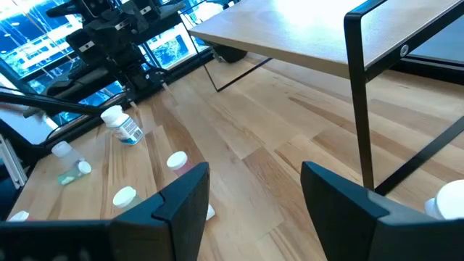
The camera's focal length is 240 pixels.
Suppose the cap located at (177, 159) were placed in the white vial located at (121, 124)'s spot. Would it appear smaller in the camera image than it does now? yes
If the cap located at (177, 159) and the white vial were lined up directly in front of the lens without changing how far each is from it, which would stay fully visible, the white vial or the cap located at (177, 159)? the cap
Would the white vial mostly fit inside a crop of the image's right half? no
